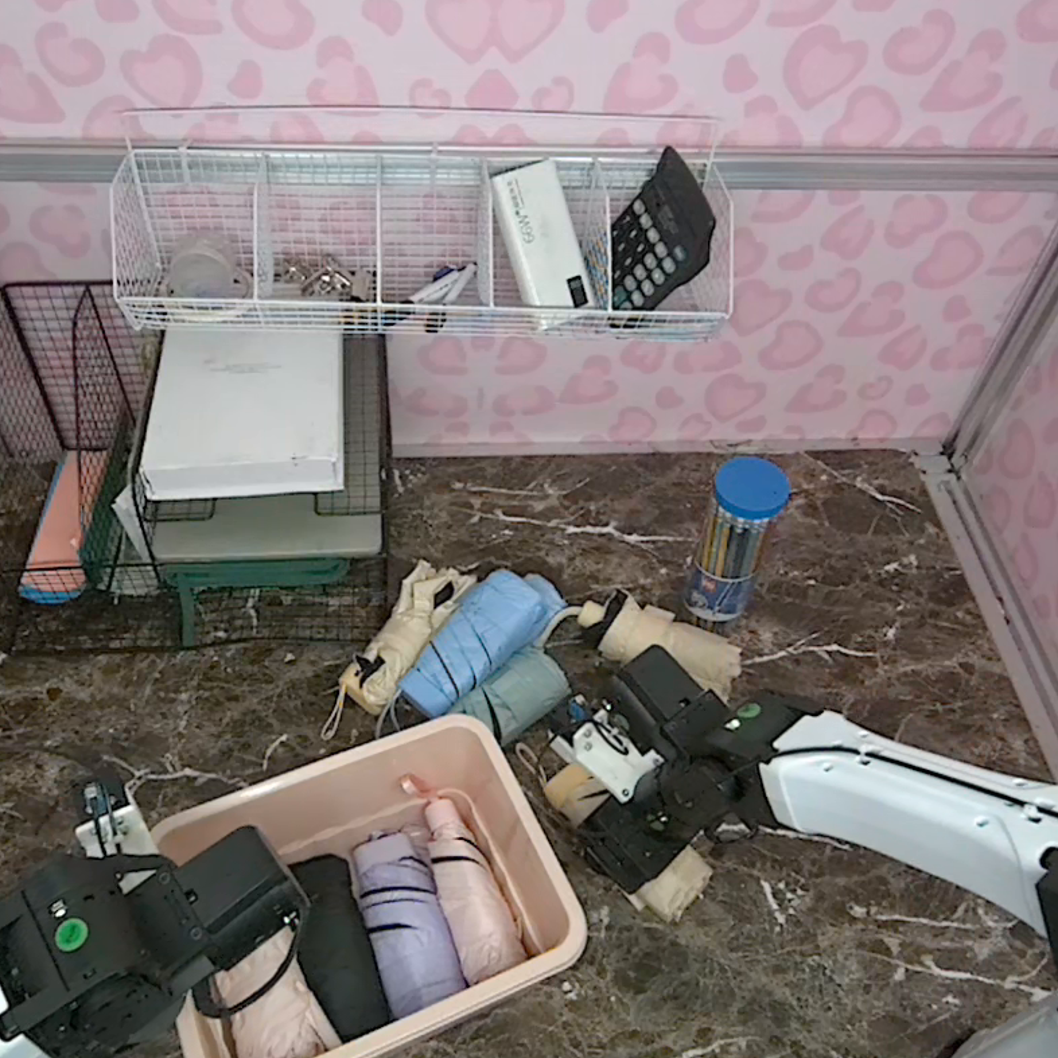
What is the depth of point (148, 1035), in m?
0.54
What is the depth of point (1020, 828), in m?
0.49
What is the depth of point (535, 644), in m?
1.03
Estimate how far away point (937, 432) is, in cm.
126.1
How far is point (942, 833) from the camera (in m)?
0.52
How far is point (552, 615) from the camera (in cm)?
103.8
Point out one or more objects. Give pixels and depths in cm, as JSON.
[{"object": "purple folded umbrella", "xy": [417, 961], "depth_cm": 81.5}, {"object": "pink plastic storage box", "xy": [466, 761], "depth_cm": 83.9}, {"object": "blue folded umbrella", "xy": [501, 614], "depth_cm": 99.2}, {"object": "black folded umbrella", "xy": [343, 964], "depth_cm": 81.4}, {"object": "mint green folded umbrella", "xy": [524, 693], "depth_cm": 97.0}, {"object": "blue lid pencil jar", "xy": [750, 494], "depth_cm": 91.4}]
